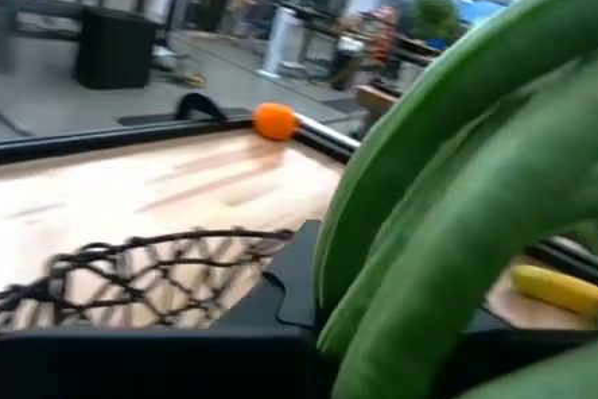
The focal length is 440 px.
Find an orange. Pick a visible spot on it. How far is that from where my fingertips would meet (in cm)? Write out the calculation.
Where the fingertips would meet: at (338, 243), depth ~ 11.0 cm
Orange: at (275, 120), depth ~ 79.3 cm
Ahead = object depth - fingertip depth = 79.3 - 11.0 = 68.3 cm
Right of the fingertips ~ -5.0 cm
Down from the fingertips ~ -10.3 cm
Distance = sqrt(ahead**2 + right**2 + down**2) = sqrt(68.3**2 + (-5.0)**2 + (-10.3)**2) = 69.3 cm
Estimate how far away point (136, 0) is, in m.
3.904
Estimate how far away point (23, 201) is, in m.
0.409
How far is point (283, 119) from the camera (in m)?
0.798
